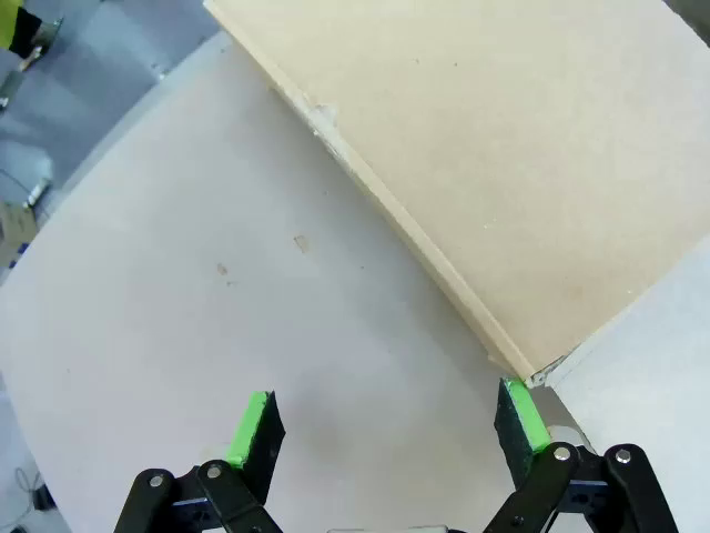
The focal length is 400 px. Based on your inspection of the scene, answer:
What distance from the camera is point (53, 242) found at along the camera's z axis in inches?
12.22

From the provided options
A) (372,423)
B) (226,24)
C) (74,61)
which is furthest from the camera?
(74,61)

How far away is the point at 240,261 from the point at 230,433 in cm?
11.9

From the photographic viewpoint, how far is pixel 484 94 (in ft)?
0.441

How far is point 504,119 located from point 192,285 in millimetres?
229

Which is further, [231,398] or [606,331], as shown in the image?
[231,398]

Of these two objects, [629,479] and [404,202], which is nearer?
[629,479]

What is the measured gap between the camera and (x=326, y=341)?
9.74 inches

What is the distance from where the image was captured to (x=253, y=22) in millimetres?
164

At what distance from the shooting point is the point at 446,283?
14.1 centimetres

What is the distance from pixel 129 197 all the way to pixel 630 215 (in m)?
0.338

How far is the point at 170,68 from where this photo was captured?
55.38 inches

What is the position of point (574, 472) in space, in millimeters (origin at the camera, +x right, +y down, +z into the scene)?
(54, 49, 80)

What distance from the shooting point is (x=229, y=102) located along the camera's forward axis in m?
0.286

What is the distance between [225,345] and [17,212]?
5.878 feet

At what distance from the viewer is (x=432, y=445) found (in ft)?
0.744

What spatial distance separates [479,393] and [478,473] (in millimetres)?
52

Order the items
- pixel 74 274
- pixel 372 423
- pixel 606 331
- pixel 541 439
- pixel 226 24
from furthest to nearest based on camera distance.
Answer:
pixel 74 274
pixel 372 423
pixel 226 24
pixel 606 331
pixel 541 439

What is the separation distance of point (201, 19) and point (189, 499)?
1.854m

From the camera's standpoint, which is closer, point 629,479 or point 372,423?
point 629,479

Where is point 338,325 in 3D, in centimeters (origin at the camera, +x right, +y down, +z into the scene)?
(-1.0, 3.3, 24.7)

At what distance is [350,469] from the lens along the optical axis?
234mm

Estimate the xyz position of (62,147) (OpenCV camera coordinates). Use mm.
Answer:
(-1374, -590, 1475)
